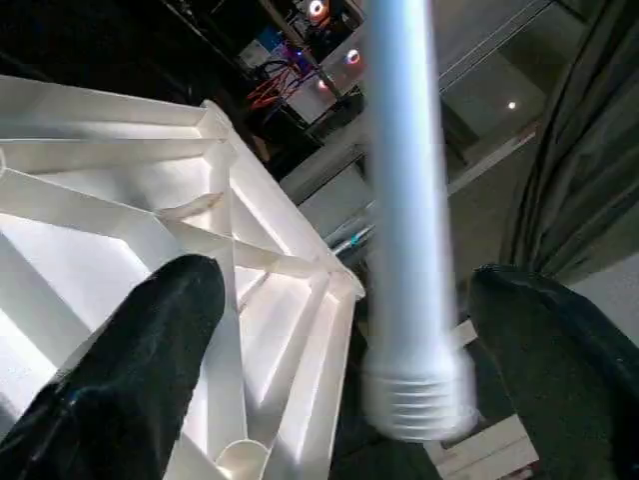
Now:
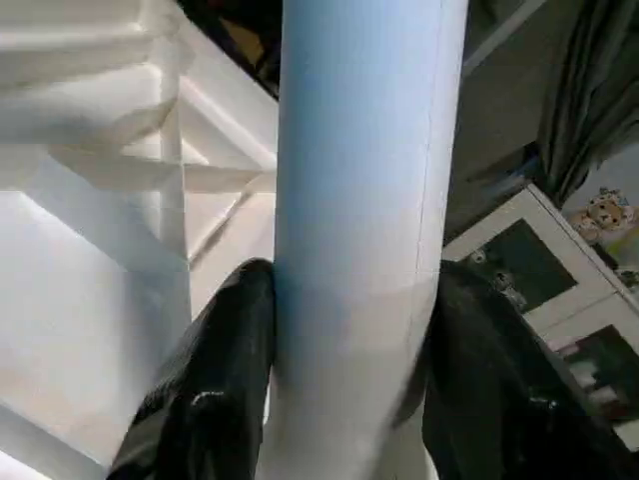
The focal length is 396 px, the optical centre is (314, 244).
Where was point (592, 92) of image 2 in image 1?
[543, 233]
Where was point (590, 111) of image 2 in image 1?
[541, 249]
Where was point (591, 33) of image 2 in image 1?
[540, 187]
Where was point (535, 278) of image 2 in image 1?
[495, 393]
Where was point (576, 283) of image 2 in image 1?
hidden
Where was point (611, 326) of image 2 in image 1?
hidden
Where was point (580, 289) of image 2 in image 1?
hidden
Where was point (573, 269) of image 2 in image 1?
hidden
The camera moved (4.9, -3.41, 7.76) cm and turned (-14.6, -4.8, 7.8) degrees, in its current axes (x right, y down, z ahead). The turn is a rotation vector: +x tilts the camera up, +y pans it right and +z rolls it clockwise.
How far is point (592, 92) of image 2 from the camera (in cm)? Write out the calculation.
Same point in image 1: (543, 233)
Lens distortion: small
Corrected for the turn = (543, 233) rotated by (14.6, 4.8, -7.8) degrees = (592, 88)
Shift in y = 88 − 92 = -4 px, too small to triangulate
Estimated depth ≈ 130.3 cm
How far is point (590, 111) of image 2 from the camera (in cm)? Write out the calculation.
Same point in image 1: (541, 249)
Lens distortion: small
Corrected for the turn = (541, 249) rotated by (14.6, 4.8, -7.8) degrees = (589, 107)
Shift in y = 107 − 111 = -4 px, too small to triangulate
Estimated depth ≈ 130.9 cm
